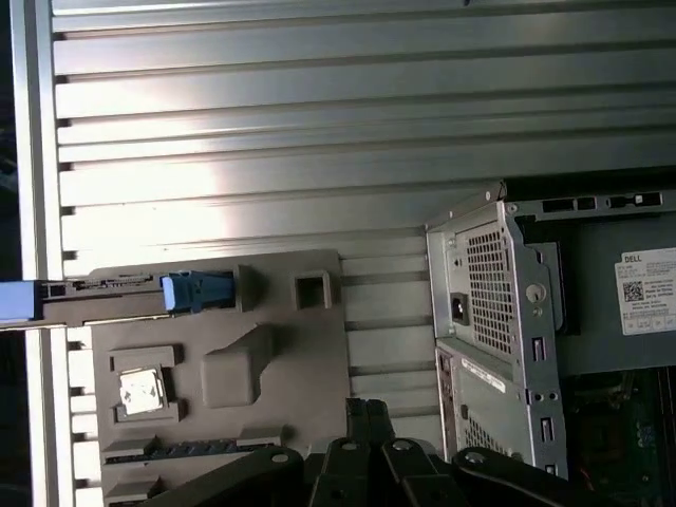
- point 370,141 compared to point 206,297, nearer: point 206,297
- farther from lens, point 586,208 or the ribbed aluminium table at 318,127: the ribbed aluminium table at 318,127
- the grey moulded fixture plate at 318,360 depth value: 362 mm
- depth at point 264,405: 360 mm
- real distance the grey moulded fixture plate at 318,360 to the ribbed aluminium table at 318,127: 207 mm
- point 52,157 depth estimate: 369 mm
